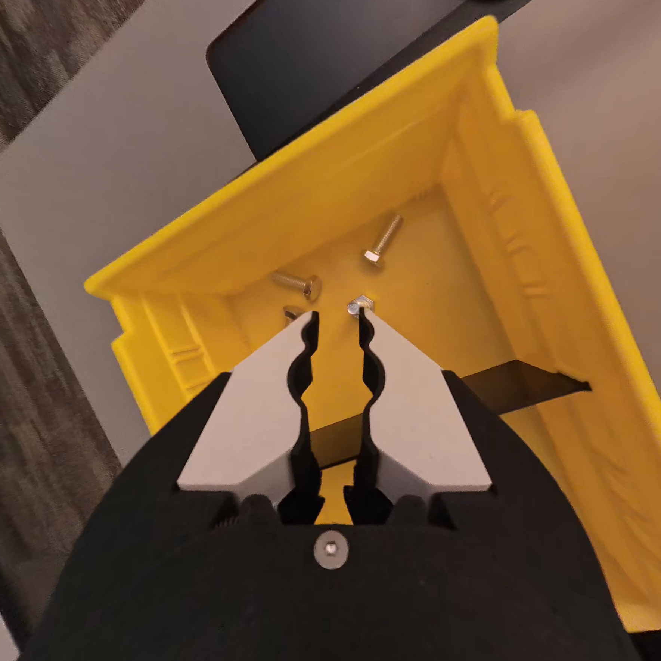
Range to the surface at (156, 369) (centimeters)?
It's roughly 17.5 centimeters from the lens.
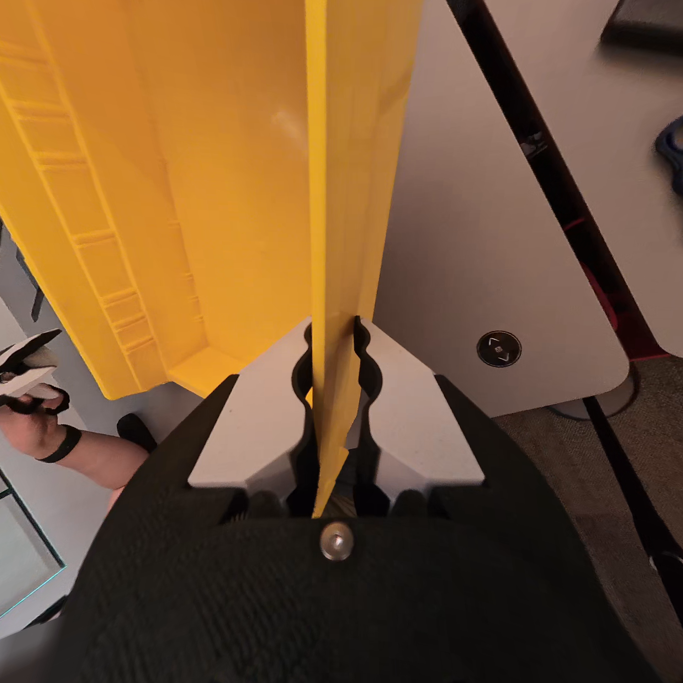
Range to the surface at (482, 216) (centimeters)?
It's roughly 23.2 centimeters from the lens.
